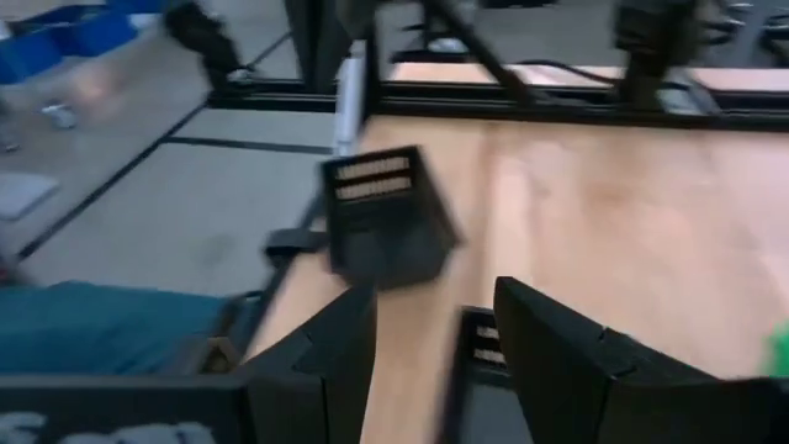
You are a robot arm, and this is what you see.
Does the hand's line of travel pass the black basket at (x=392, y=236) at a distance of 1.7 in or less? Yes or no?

no

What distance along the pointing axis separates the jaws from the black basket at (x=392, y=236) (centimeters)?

~27.7 cm

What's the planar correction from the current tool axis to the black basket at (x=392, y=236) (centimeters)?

1.6 cm to the left, 9.7 cm down

